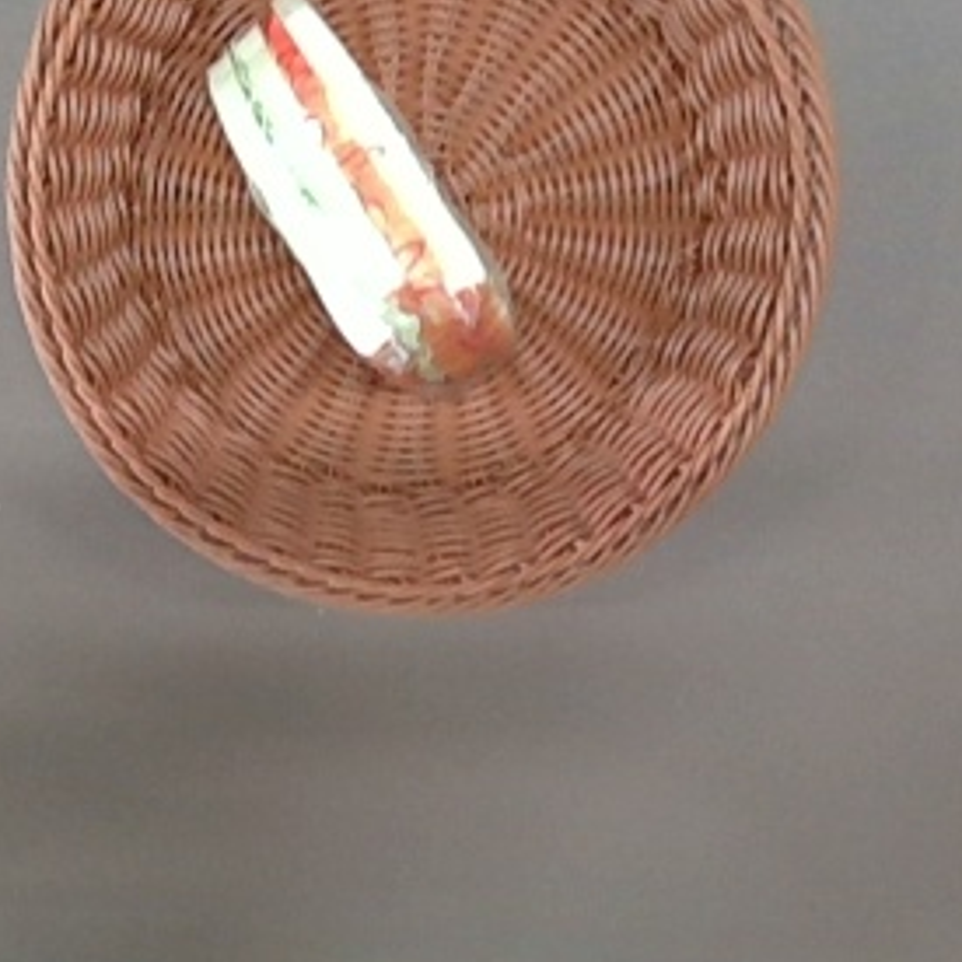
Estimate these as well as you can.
Splitting the photo down the middle, which half would be safe to throw away if the part of the round reddish-brown basket located at [645, 414] is needed, left or right?
left

Is the horizontal gap from the round reddish-brown basket located at [645, 414] to the right edge bigger than half the image width?
no

